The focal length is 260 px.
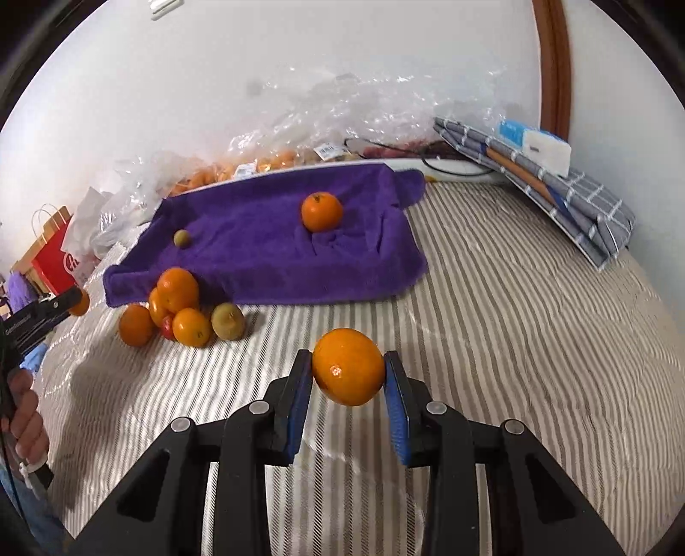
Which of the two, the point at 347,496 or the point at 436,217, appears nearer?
the point at 347,496

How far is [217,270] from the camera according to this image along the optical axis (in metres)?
0.20

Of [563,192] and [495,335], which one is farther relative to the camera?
[563,192]

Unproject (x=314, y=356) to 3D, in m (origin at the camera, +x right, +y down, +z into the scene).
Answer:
(-0.014, 0.028, 0.109)

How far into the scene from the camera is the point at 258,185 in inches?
13.74

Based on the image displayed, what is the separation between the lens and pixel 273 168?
1.297ft

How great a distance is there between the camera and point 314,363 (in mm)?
106

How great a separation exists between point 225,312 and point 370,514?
0.17 meters

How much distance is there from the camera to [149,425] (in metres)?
0.14

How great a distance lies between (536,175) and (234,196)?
0.41m

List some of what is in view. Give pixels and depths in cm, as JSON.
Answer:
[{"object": "small green fruit", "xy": [181, 238], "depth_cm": 28.7}, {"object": "tangerine", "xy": [322, 211], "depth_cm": 24.7}]

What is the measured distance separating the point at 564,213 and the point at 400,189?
0.658 ft

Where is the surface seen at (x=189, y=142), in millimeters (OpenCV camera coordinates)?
(-360, -337, 447)

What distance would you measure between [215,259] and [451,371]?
0.25 metres

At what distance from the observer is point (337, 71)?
0.37 meters

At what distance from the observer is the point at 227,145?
0.46 m

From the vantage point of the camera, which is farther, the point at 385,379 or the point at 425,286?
the point at 425,286

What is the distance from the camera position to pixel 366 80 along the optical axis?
1.256 feet
